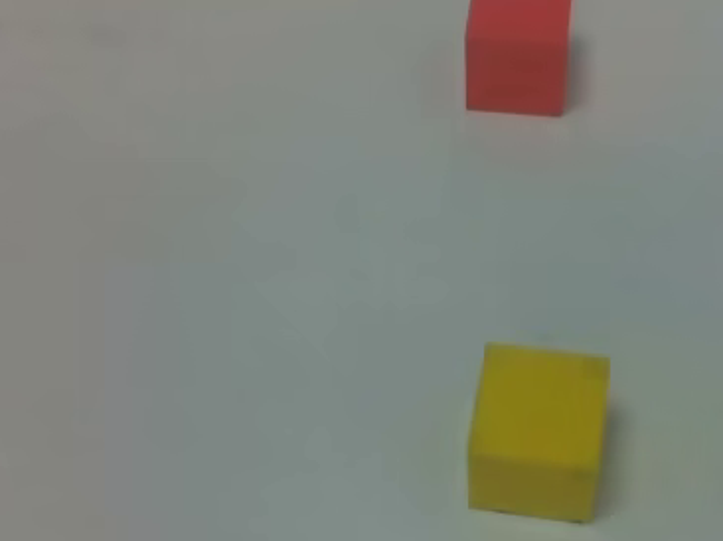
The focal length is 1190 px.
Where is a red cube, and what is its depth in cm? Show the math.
Position in the image: (520, 38)
Opposite edges: (466, 39), (568, 44)
Apparent span = √((568 − 466)² + (44 − 39)²) = 102 px
Real span ≈ 4.0 cm
Depth = focal length × real span ÷ apparent span = 1190 × 4.0 ÷ 102 = 46.7 cm
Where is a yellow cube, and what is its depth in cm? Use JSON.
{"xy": [540, 431], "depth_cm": 36.1}
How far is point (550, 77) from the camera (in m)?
0.479
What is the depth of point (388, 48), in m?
0.520
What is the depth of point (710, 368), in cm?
41.8
